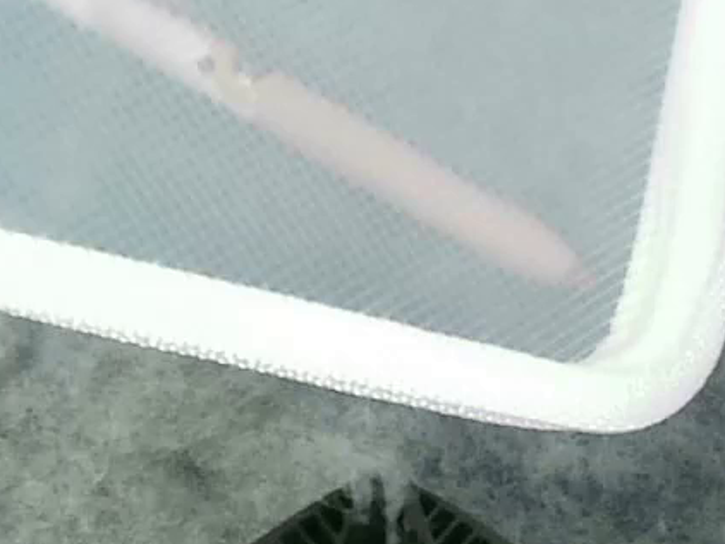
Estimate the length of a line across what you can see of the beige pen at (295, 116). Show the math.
Real span ~ 1.1 cm
Edges: (281, 142), (311, 90)
Span in the image = sqrt((311 - 281)**2 + (142 - 90)**2) = 60 px
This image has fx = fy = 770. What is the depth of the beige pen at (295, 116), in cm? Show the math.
Distance from the camera = focal length * real span / span in the image = 770 * 1.1 / 60 = 14.1 cm
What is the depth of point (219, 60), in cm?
14.7
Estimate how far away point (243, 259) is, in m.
0.14
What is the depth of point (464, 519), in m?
0.12
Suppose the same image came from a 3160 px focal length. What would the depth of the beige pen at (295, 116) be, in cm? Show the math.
Distance from the camera = focal length * real span / span in the image = 3160 * 1.1 / 60 = 57.9 cm
